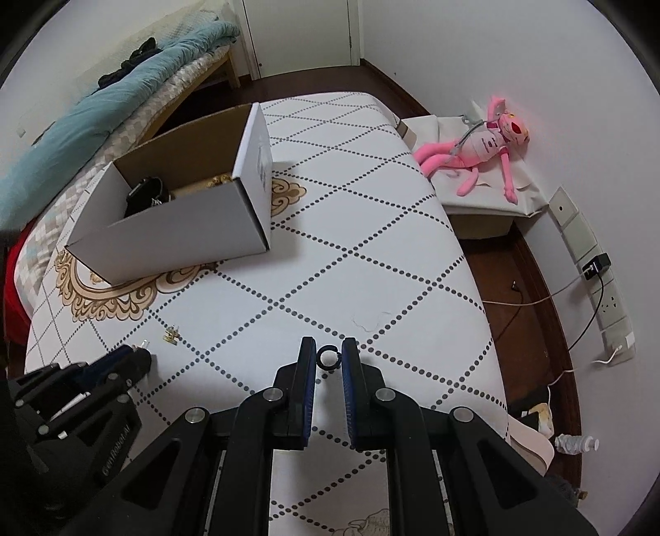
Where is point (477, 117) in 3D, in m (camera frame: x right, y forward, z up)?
(0.460, 0.564, 0.500)

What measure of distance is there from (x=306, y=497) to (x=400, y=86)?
5.493 feet

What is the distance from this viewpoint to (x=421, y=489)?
0.038 metres

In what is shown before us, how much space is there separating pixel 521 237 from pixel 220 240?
77.9 centimetres

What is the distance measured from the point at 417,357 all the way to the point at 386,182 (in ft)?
0.490

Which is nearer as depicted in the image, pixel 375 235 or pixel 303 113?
pixel 375 235

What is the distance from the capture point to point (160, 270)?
0.179m

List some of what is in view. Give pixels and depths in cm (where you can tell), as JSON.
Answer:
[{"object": "black ring", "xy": [328, 358]}, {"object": "black charger", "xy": [597, 261]}, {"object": "teal quilt", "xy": [102, 107]}, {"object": "pink plush toy", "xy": [482, 144], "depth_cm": 51.4}]

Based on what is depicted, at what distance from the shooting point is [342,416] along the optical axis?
0.128 meters

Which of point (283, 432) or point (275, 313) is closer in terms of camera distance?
point (283, 432)

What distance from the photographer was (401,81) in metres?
1.086

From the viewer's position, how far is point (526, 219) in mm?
555

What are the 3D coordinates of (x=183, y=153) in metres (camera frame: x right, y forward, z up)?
(-0.145, 0.201, 0.126)

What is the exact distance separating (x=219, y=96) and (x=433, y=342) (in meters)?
2.183

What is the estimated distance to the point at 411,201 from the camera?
0.640ft

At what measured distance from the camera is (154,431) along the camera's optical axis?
12.3 cm

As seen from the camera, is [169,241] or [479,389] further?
[169,241]

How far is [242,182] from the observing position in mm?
126
